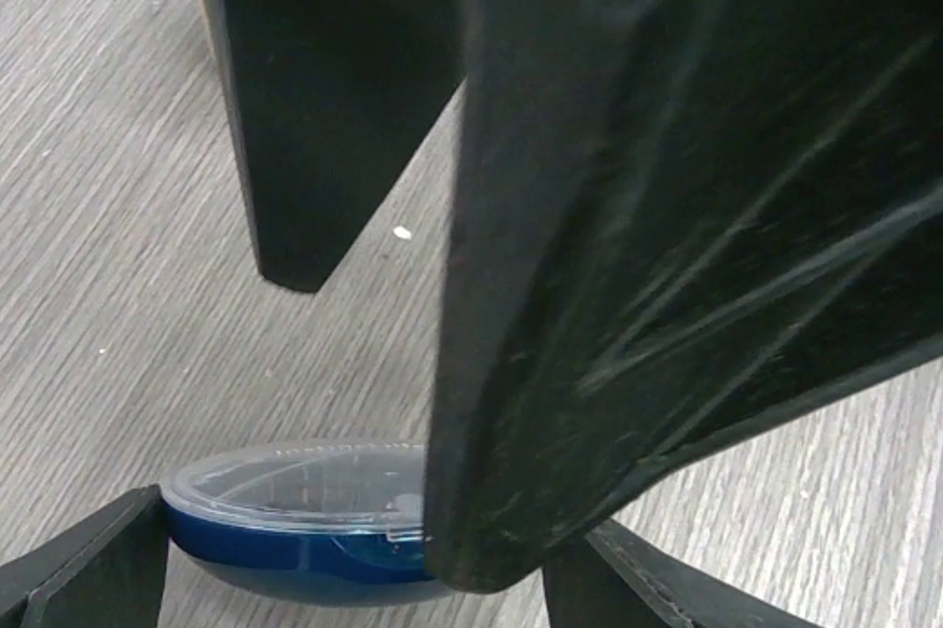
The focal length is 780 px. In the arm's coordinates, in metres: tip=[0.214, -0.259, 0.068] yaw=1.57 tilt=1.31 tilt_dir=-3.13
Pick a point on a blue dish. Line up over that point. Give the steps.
Blue dish: at (324, 558)
Where the gripper would land: (362, 581)
Error right in the image ≈ -0.001 m
Error up in the image ≈ -0.016 m (as if seen from straight overhead; perspective puts the point's pixel above the landing spot)
Image right, in the arm's axes = (cos(yaw), sin(yaw)) = (cos(1.57), sin(1.57)) = (0.001, 1.000)
Image up, in the arm's axes = (-sin(yaw), cos(yaw)) = (-1.000, 0.001)
Move = error right × image right + error up × image up = -0.001 × (0.001, 1.000) + (-0.016) × (-1.000, 0.001) = (0.016, -0.001) m
Goal = tip + move = (0.214, -0.259) + (0.016, -0.001) = (0.230, -0.260) m
Distance to move = √(0.016² + (-0.001)²) = 0.016 m
Lined up before the move (within 0.02 m)? 0.016 < 0.02, so yes
